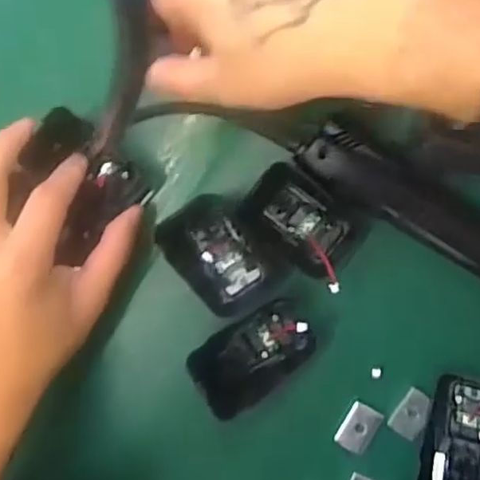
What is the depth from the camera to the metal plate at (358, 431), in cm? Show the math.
Opposite edges: (371, 407), (345, 450)
Physical size parallel to the image plane ~ 3.1 cm
Size in pixels = sqrt((371 - 345)**2 + (450 - 407)**2) = 50 px
Focal length ~ 620 px
Depth = focal length * physical size / size in pixels = 620 * 3.1 / 50 = 38.4 cm
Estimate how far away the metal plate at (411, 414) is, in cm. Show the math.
Opposite edges: (425, 393), (398, 435)
Physical size parallel to the image plane ~ 3.0 cm
Size in pixels = sqrt((425 - 398)**2 + (435 - 393)**2) = 50 px
Depth = focal length * physical size / size in pixels = 620 * 3.0 / 50 = 37.2 cm
